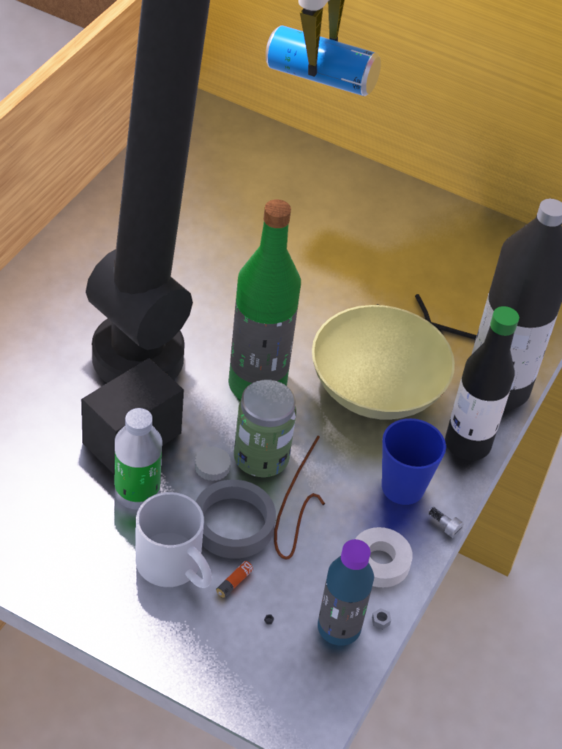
Say whether the point at (x=111, y=697) sits closer to the lens than the nut at pixel (x=383, y=614) does. Return a boolean. false
Distance from camera to the point at (x=255, y=554): does it exceed 0.8 metres? Return a boolean. true
Find the distance between the point at (x=532, y=208) and the camera. 2.06 metres
